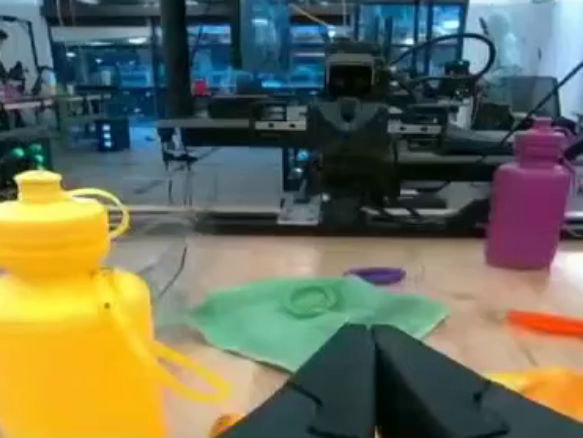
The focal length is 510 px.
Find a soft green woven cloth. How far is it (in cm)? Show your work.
Position in the image: (270, 319)
Edges: (197, 327), (440, 320)
Apparent span = sqrt((440 - 197)**2 + (327 - 320)**2) = 243 px
Actual span ~ 20.9 cm
Depth = focal length * actual span / apparent span = 510 * 20.9 / 243 = 43.9 cm
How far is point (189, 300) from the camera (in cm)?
48.9
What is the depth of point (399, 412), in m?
0.080
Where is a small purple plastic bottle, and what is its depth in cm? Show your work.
Position in the image: (531, 185)
Edges: (494, 189), (567, 199)
Apparent span = sqrt((567 - 494)**2 + (199 - 189)**2) = 74 px
Actual span ~ 7.7 cm
Depth = focal length * actual span / apparent span = 510 * 7.7 / 74 = 53.1 cm
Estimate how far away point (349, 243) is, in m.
0.657
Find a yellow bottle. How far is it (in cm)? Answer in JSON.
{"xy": [35, 325], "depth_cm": 22.3}
